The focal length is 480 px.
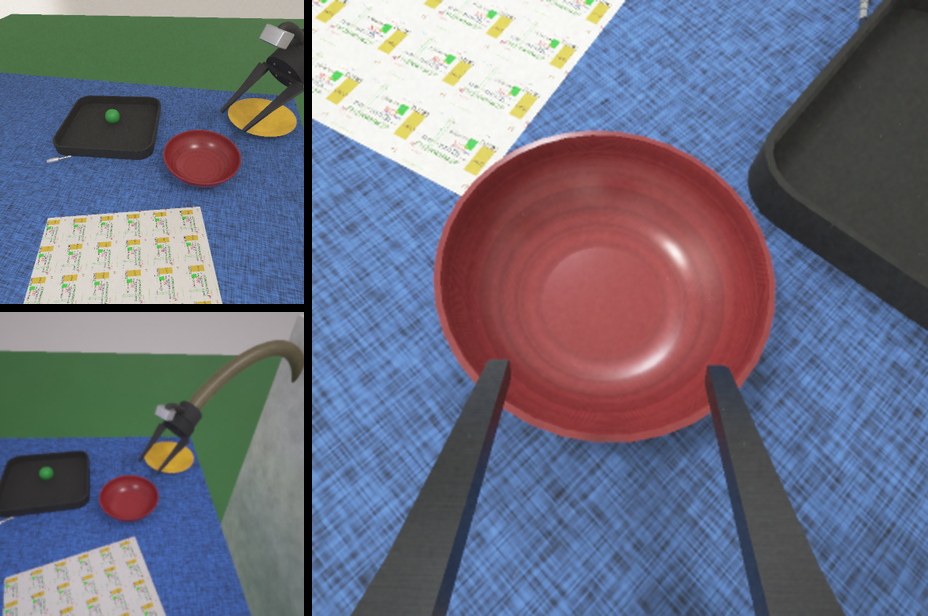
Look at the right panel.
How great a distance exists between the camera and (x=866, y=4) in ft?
1.227

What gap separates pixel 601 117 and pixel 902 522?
286 mm

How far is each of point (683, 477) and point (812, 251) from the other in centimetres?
15.6

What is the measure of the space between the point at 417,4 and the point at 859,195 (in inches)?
12.93

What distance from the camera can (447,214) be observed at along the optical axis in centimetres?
27.8

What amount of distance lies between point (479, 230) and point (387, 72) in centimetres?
15.2

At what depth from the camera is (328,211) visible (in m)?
0.270

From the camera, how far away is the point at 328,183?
0.907ft

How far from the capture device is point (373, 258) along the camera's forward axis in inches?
10.34

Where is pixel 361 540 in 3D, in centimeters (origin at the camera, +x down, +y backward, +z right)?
(10.5, -21.4, -11.7)

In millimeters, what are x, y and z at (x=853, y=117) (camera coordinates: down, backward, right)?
(-130, -337, 160)

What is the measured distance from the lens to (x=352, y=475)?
22.3 cm

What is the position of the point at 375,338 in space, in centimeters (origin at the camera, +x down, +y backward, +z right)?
(1.6, -24.7, -12.7)

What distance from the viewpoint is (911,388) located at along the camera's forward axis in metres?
0.272

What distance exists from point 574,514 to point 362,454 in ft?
0.345

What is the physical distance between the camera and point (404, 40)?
0.321 meters

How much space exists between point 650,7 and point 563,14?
67 millimetres

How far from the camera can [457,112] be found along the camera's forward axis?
1.000 feet
